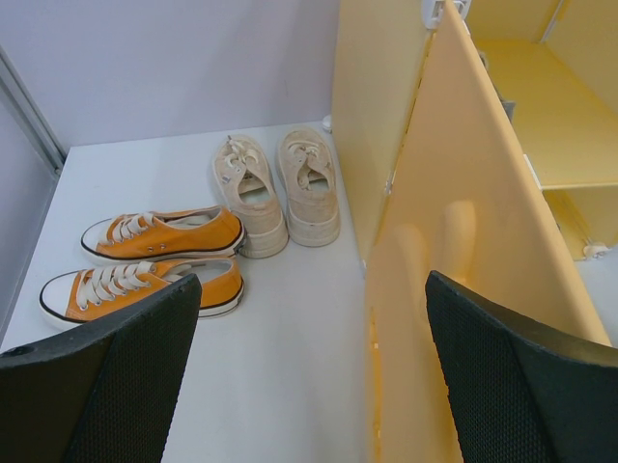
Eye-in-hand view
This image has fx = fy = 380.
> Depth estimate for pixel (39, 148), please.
66.7 cm
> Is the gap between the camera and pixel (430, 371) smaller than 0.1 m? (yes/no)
no
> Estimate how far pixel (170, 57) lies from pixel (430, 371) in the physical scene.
61.2 cm
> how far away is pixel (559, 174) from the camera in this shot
43.9 cm
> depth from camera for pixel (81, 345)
8.0 cm
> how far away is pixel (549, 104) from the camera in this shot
52.9 cm
